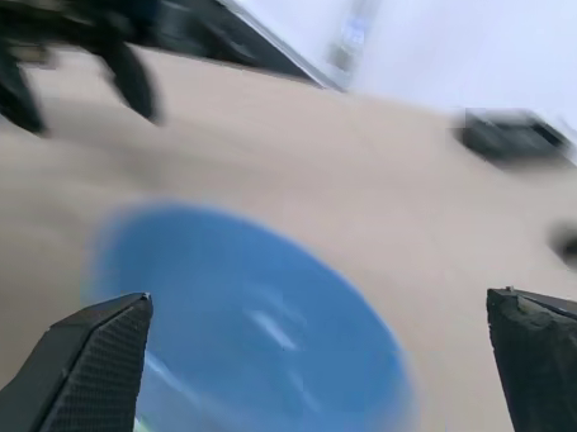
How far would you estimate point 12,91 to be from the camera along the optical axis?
0.822 ft

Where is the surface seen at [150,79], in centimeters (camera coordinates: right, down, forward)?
(-9.1, -9.0, 33.2)

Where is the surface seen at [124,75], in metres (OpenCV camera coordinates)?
(-0.105, -0.090, 0.323)

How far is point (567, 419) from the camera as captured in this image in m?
0.071

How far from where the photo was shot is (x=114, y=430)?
0.246 ft

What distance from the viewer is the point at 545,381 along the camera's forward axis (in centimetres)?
7.7

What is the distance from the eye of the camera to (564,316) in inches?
3.09

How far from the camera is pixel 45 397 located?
0.060 m

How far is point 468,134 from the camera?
2.281 feet

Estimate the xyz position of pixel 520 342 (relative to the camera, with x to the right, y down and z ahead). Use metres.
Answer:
(0.040, 0.022, 0.086)

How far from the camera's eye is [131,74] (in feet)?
1.061

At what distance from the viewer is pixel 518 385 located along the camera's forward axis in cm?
8.7
